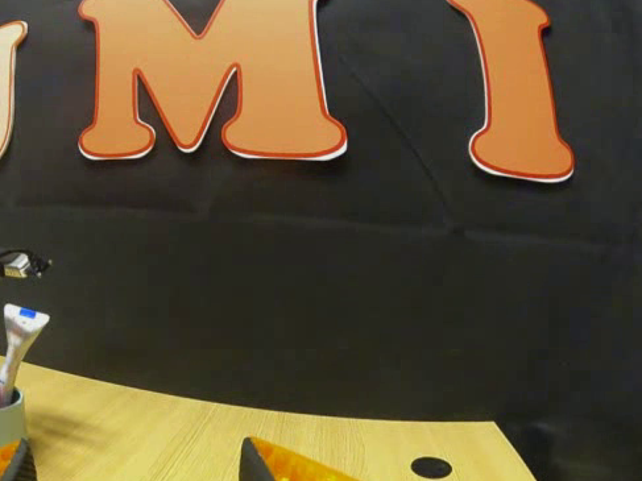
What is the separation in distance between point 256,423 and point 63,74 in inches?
24.28

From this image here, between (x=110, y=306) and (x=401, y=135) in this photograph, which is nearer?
(x=401, y=135)

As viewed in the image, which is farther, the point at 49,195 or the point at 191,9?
the point at 49,195

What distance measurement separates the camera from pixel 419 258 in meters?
0.506

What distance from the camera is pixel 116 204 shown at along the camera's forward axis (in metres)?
0.510

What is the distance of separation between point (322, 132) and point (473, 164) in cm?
18.8

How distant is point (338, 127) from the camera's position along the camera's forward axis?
18.78 inches

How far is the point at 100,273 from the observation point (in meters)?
0.527

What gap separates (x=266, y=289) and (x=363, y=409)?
23.7 cm

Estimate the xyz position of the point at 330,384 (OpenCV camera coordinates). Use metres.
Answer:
(0.024, 0.212, 0.543)

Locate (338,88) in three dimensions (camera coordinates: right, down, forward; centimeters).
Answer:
(3.4, -19.6, 47.2)

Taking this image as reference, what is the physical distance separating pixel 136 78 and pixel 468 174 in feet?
1.422

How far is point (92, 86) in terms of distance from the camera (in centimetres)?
48.2

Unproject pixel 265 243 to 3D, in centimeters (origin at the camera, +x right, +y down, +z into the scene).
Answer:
(-6.7, 0.4, 51.0)

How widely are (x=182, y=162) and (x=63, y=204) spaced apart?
0.196m

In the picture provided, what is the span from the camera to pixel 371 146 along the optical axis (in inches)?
19.04

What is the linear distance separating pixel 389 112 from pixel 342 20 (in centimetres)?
13.9

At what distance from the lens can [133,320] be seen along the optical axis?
1.757ft

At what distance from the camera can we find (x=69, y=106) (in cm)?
48.9

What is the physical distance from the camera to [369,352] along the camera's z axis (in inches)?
20.92
